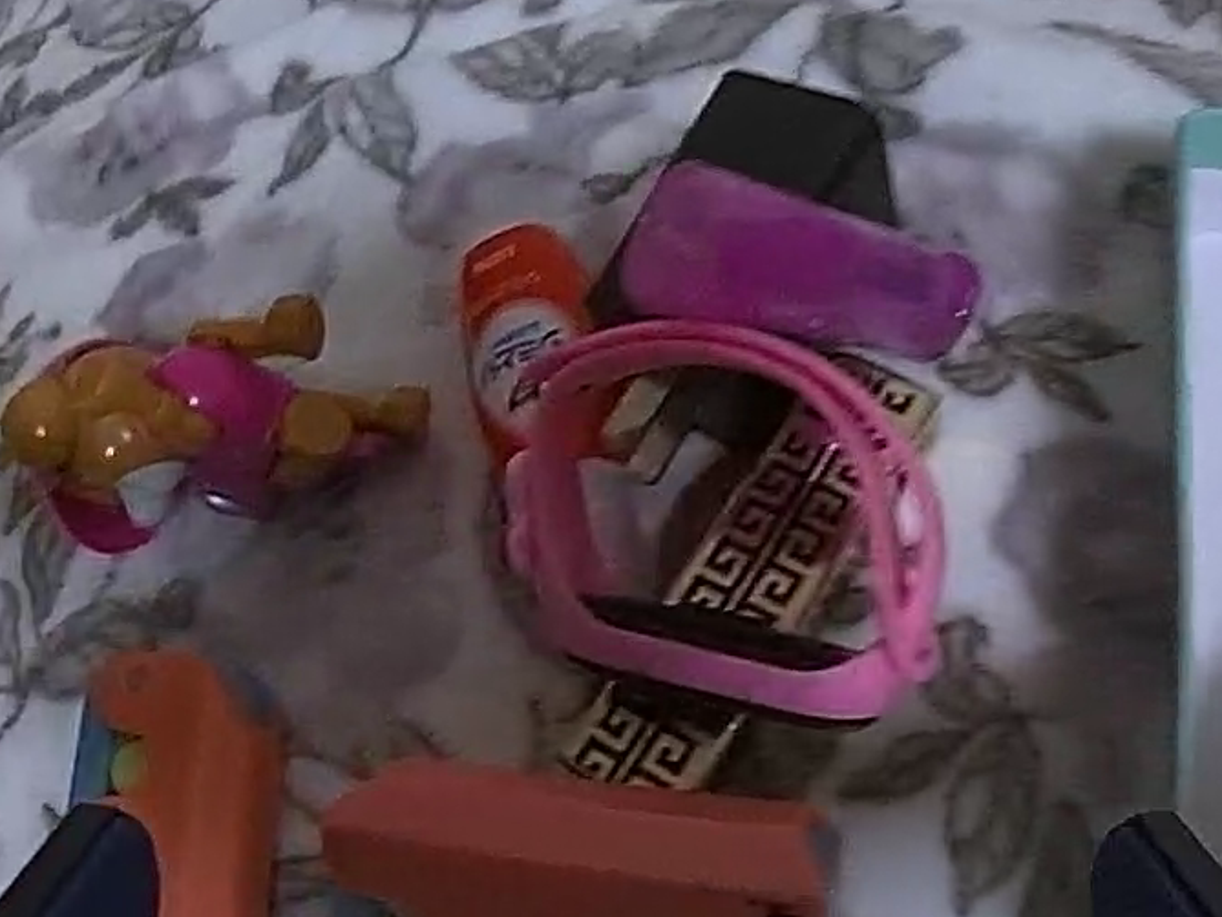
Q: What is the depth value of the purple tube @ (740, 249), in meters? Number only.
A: 0.14
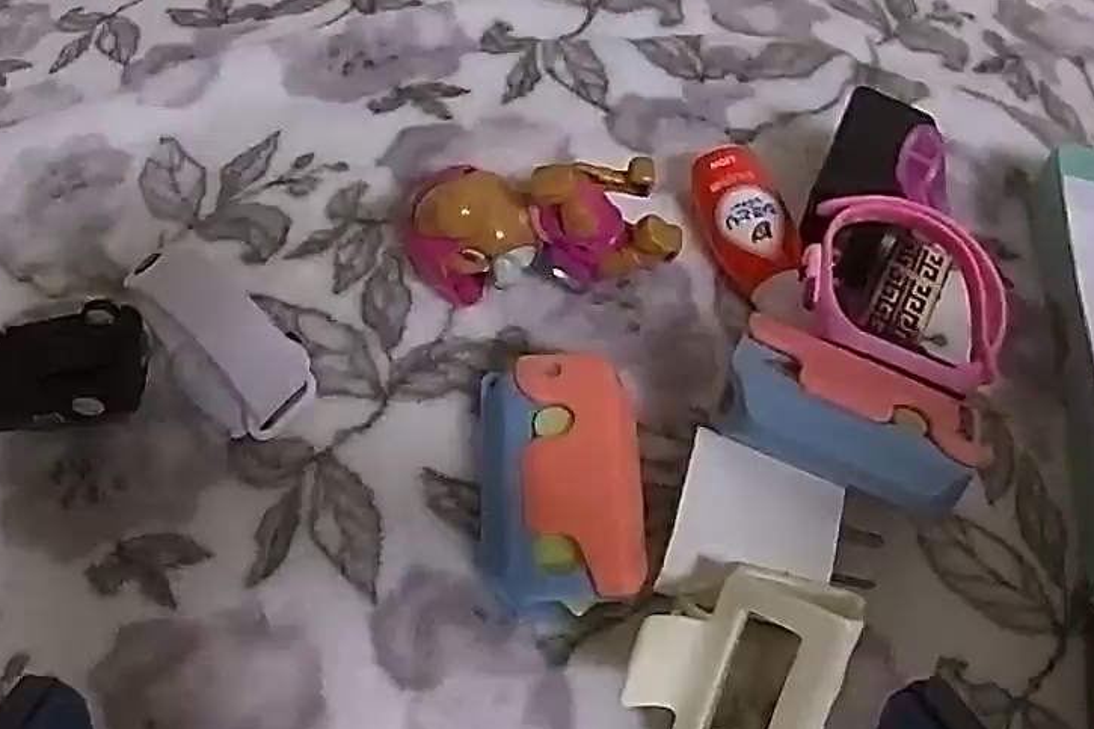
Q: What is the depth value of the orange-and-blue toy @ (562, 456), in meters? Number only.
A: 0.24
